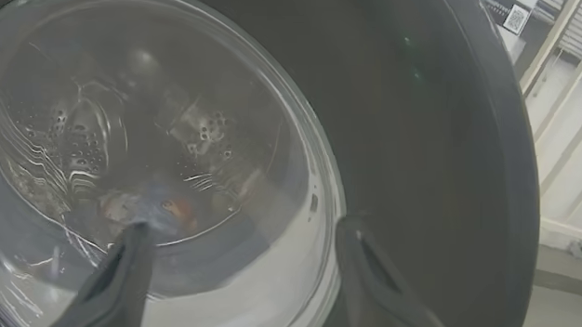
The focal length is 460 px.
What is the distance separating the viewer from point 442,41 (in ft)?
0.64

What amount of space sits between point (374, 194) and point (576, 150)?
1.56m

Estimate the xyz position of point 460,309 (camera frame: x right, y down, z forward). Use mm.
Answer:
(84, 73, 234)

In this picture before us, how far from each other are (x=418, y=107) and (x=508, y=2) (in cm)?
25.7

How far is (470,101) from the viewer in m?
0.20

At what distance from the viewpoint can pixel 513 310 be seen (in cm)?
22.8

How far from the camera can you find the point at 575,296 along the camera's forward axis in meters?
1.65

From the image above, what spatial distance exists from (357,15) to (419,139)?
0.07 meters

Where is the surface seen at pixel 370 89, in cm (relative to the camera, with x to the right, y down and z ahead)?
(3.8, -3.5, 22.0)

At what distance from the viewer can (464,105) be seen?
0.20 metres

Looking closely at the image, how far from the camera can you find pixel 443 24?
19.1 centimetres

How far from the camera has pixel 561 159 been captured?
153.4 centimetres

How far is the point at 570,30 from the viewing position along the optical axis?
1335 mm

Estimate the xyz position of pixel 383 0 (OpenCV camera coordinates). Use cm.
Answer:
(3.9, -6.9, 19.4)

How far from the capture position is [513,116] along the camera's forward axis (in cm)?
20.1
